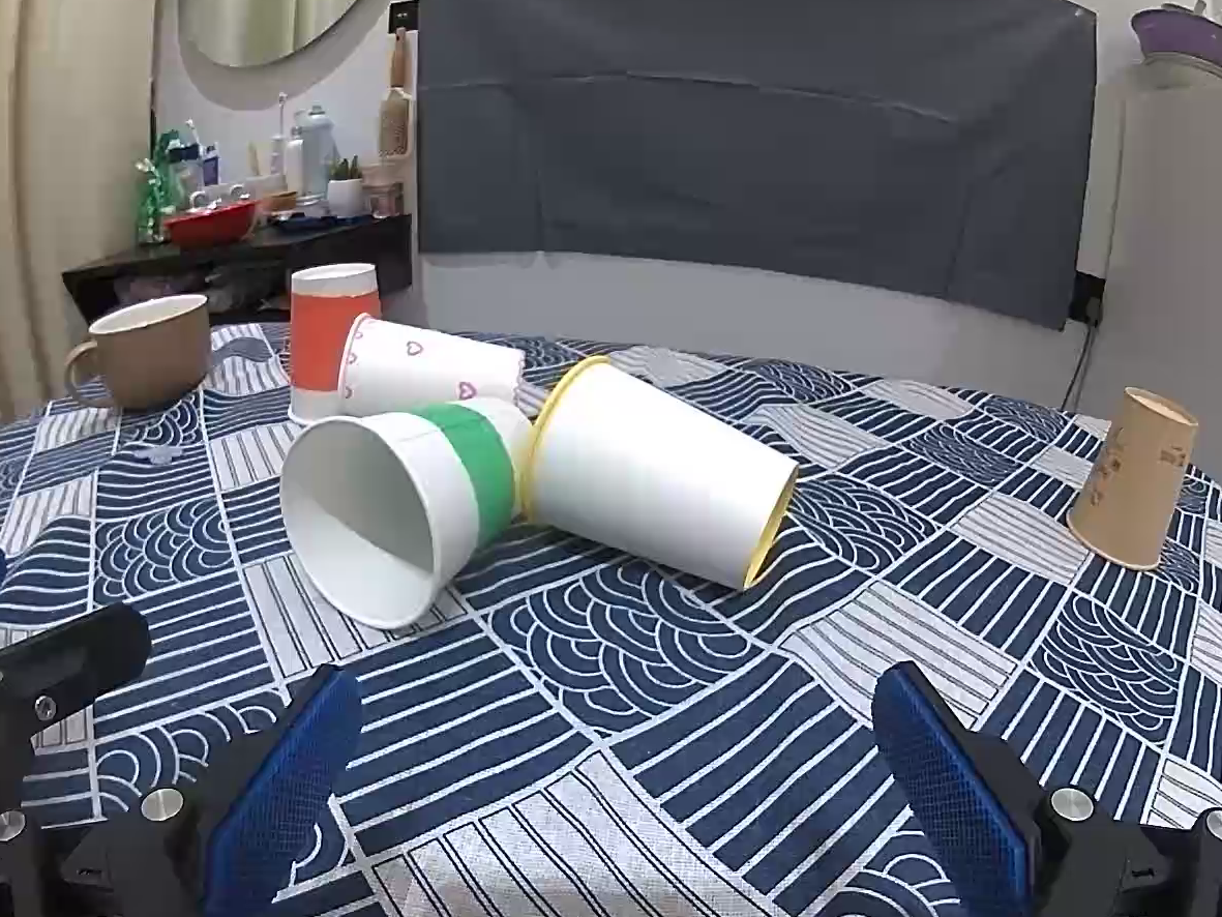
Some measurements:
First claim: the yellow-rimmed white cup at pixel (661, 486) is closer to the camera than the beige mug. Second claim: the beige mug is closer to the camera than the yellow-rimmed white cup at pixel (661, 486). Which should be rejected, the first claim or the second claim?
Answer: the second claim
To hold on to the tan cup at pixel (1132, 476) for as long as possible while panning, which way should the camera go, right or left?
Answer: right
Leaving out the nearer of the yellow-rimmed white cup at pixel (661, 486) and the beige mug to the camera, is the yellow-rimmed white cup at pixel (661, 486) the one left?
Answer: no
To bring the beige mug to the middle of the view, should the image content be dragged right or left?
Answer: right
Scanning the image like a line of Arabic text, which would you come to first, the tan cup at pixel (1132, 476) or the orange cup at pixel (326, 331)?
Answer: the tan cup
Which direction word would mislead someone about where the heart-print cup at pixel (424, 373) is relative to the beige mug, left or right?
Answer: left
